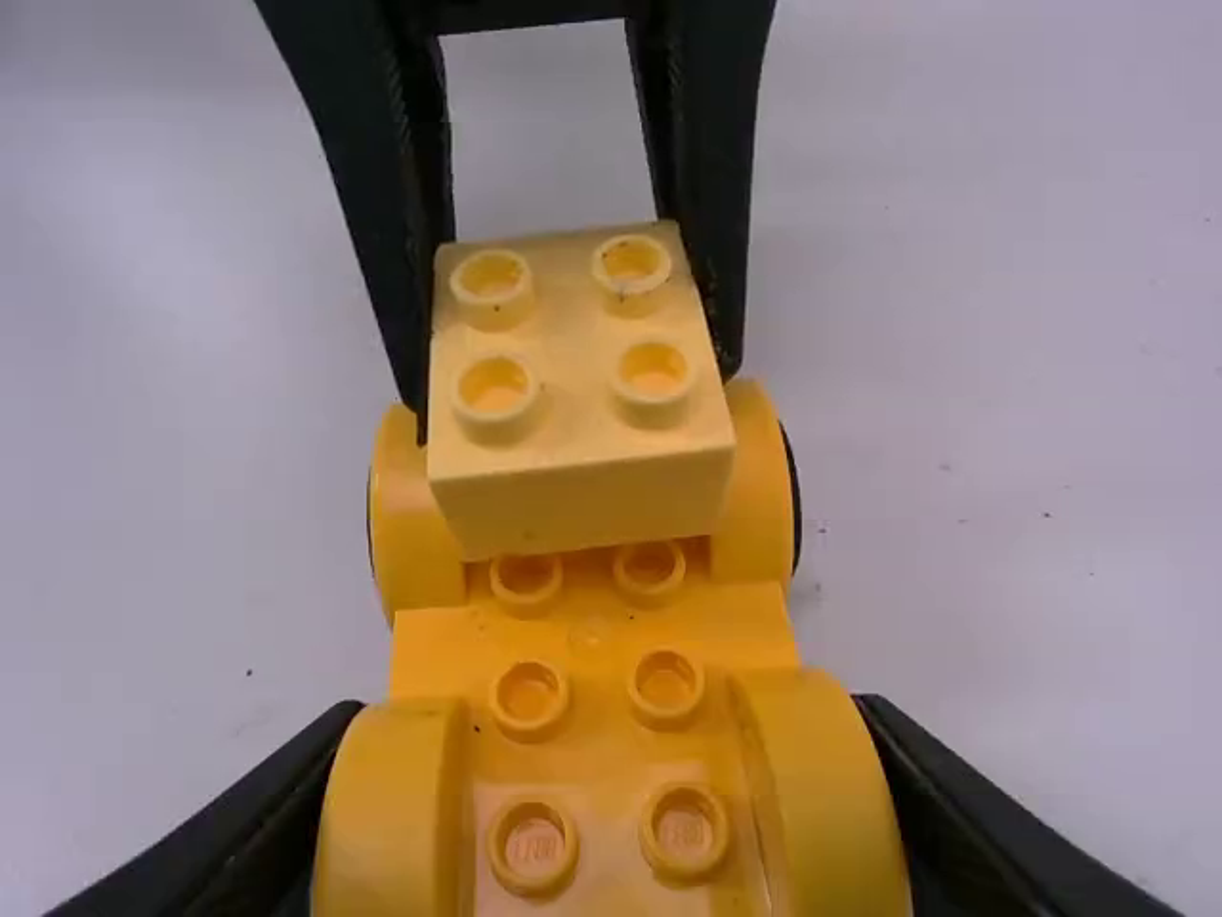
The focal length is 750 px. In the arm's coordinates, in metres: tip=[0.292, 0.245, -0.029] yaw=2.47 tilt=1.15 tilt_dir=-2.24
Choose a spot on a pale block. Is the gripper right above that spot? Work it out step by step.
Pale block: pixel (575, 383)
Spot straight below the gripper: (618, 742)
Error right in the image ~ -0.004 m
Error up in the image ~ 0.027 m
Image right, in the arm's axes = (cos(yaw), sin(yaw)) = (cos(2.47), sin(2.47)) = (-0.783, 0.622)
Image up, in the arm's axes = (-sin(yaw), cos(yaw)) = (-0.622, -0.783)
Move = error right * image right + error up * image up = -0.004 * (-0.783, 0.622) + 0.027 * (-0.622, -0.783) = (-0.014, -0.024) m
Goal = tip + move = (0.292, 0.245) + (-0.014, -0.024) = (0.278, 0.221) m
Distance to move = sqrt((-0.014)**2 + (-0.024)**2) = 0.028 m
Lined up (within 0.02 m)? 0.028 >= 0.02, so no
